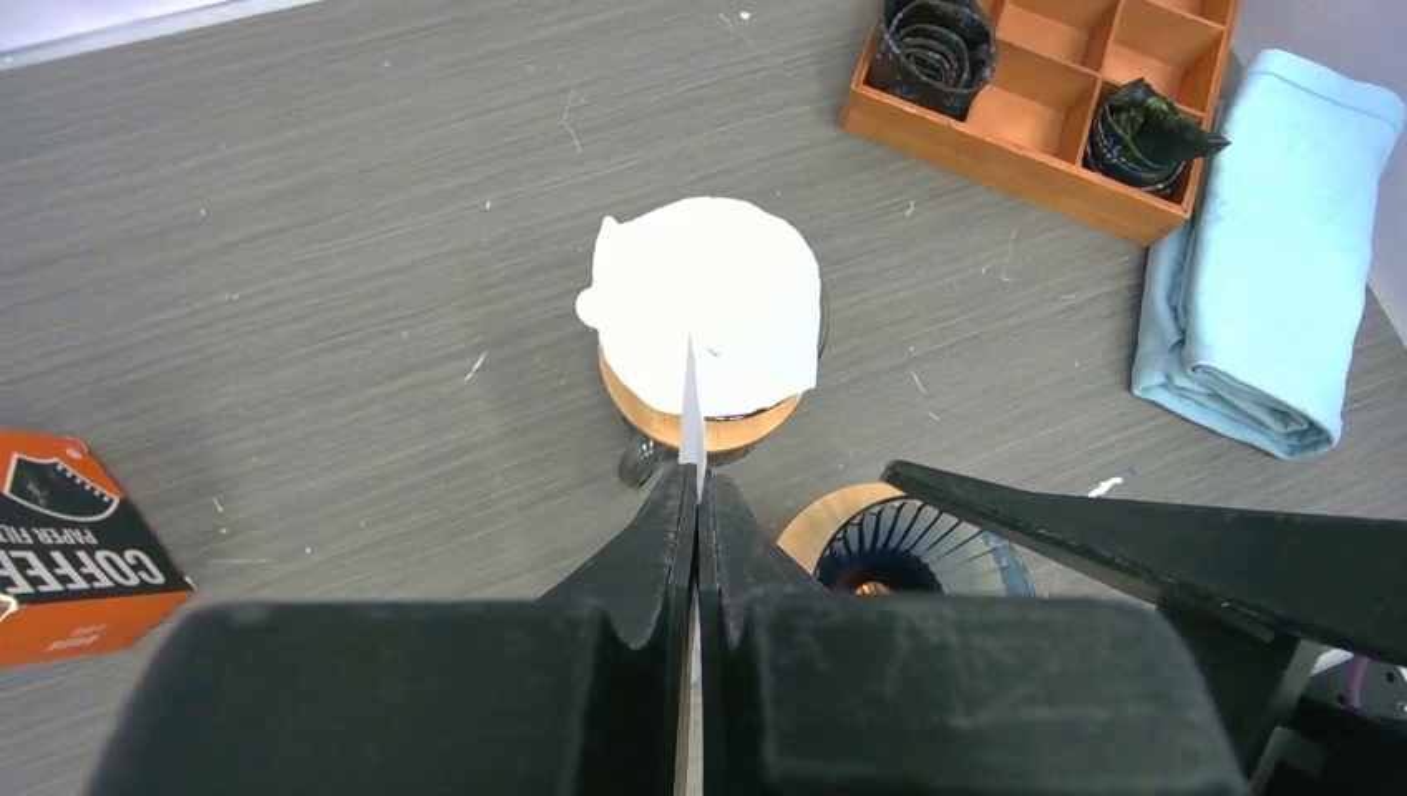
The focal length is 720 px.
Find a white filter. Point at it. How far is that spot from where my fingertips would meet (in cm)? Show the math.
Where the fingertips would meet: at (691, 488), depth ≈ 14.9 cm
White filter: at (704, 307), depth ≈ 31.8 cm
Forward = object depth − fingertip depth = 31.8 − 14.9 = 16.9 cm
Right of the fingertips ≈ 0.3 cm
Down from the fingertips ≈ -6.0 cm
Straight-line distance = √(forward² + right² + down²) = √(16.9² + 0.3² + (-6.0)²) = 17.9 cm
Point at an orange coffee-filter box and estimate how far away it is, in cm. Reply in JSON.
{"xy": [67, 554], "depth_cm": 37.6}
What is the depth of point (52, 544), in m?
0.372
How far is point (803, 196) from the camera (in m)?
0.543
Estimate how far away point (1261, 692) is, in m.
0.137
